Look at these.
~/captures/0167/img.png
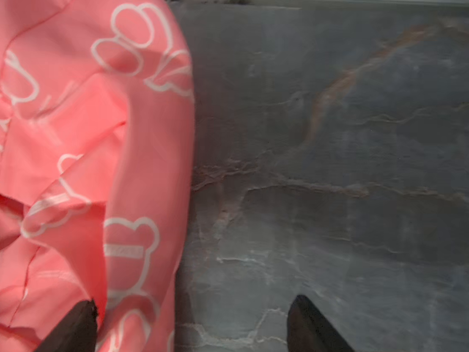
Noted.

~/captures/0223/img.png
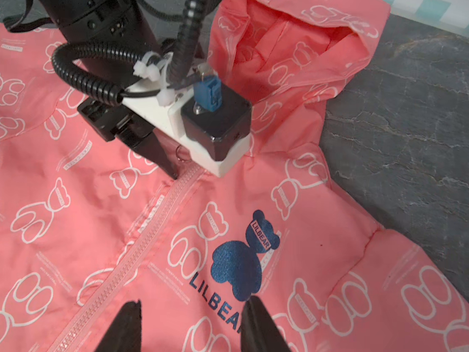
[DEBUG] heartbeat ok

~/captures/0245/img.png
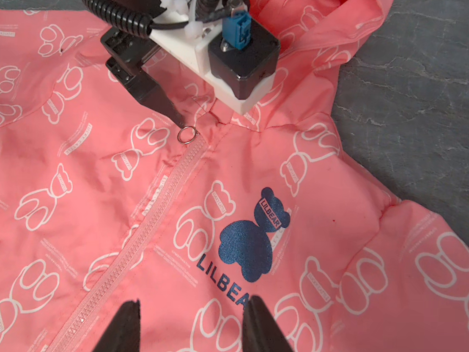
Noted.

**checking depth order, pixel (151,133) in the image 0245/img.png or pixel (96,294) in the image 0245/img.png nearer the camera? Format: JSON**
{"result": "pixel (96,294) in the image 0245/img.png"}

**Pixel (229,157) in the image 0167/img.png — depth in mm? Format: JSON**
{"result_mm": 165}

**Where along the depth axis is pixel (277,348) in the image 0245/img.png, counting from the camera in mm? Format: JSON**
{"result_mm": 77}

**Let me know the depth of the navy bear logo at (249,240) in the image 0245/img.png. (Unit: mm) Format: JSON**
{"result_mm": 245}

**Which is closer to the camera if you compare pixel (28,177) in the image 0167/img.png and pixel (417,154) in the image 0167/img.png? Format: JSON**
{"result": "pixel (28,177) in the image 0167/img.png"}

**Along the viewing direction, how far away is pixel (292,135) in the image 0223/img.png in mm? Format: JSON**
{"result_mm": 301}

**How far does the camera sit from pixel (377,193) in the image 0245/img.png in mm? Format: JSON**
{"result_mm": 241}

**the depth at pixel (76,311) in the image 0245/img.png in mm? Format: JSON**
{"result_mm": 223}

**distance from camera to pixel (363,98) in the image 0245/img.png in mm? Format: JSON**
{"result_mm": 312}

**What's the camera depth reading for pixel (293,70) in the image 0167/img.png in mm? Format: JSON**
{"result_mm": 168}

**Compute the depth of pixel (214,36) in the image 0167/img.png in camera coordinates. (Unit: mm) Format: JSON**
{"result_mm": 175}

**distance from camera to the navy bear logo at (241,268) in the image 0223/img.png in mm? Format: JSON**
{"result_mm": 248}

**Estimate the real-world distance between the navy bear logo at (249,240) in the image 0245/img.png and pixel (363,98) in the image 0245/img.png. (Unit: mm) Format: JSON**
{"result_mm": 183}

